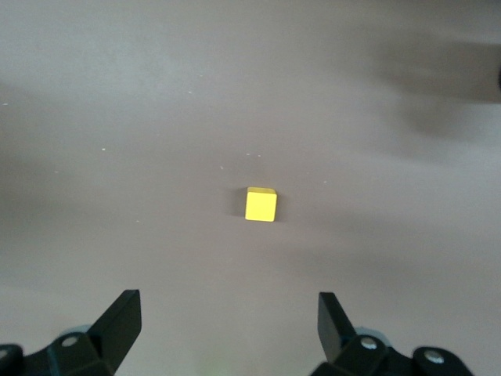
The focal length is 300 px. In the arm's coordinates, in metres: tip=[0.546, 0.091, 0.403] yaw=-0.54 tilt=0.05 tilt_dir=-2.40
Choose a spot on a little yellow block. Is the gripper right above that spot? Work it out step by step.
Little yellow block: at (261, 199)
Where the gripper would land: (247, 185)
Offset right in the picture ≈ 0.025 m
Offset up in the picture ≈ -0.018 m
Picture right, in the arm's axes = (cos(yaw), sin(yaw)) = (cos(-0.54), sin(-0.54)) = (0.858, -0.514)
Picture up, in the arm's axes = (-sin(yaw), cos(yaw)) = (0.514, 0.858)
Move = offset right · picture right + offset up · picture up = 0.025 · (0.858, -0.514) + (-0.018) · (0.514, 0.858) = (0.012, -0.028) m
New position = tip + move = (0.546, 0.091) + (0.012, -0.028) = (0.558, 0.063) m
Distance to move = √(0.012² + (-0.028)²) = 0.030 m
Lined up (within 0.02 m)? 0.030 ≥ 0.02, so no
